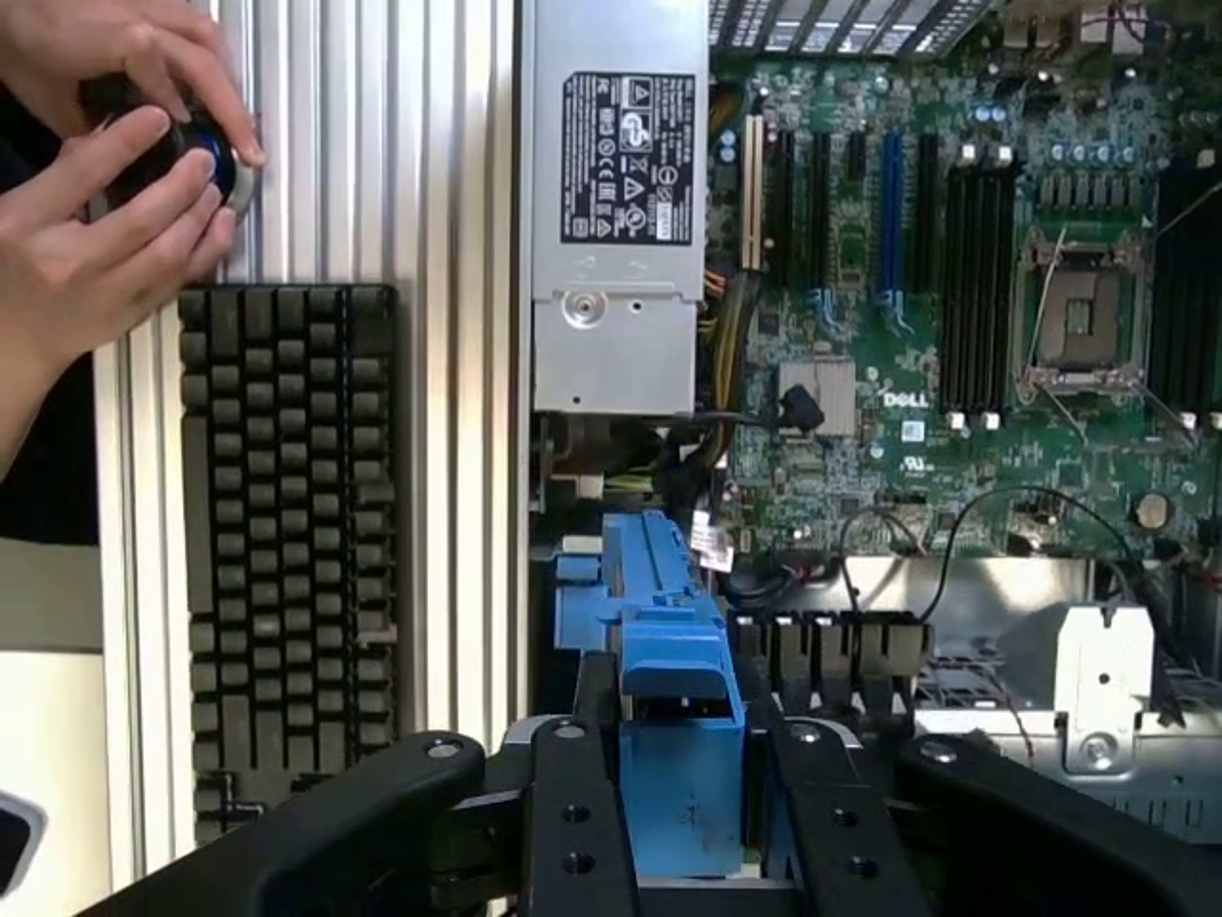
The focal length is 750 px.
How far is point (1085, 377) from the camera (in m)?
0.44
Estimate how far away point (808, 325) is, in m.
0.44
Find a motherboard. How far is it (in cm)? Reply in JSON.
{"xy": [978, 228], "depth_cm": 43.2}
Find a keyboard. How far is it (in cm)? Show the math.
Position in the image: (287, 363)
Edge pixels: (188, 564), (394, 564)
Size in pixels = 394 - 188 = 206 px
Real size ≈ 11.9 cm
Depth = focal length × real size / size in pixels = 750 × 11.9 / 206 = 43.3 cm
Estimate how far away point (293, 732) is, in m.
0.44
